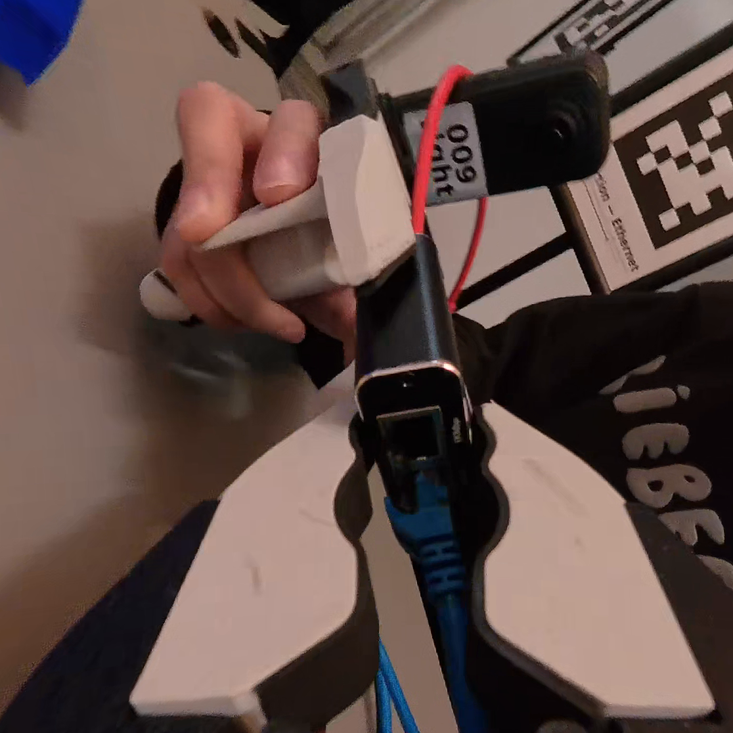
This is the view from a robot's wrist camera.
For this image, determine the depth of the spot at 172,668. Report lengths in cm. ~6.3 centimetres
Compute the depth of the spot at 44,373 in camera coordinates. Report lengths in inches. ~7.7 inches
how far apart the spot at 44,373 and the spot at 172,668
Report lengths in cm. ~16.0 centimetres
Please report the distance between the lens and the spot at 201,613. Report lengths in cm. ~7.1 centimetres
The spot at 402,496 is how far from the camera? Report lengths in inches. ~4.3 inches
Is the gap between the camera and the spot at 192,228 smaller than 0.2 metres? Yep
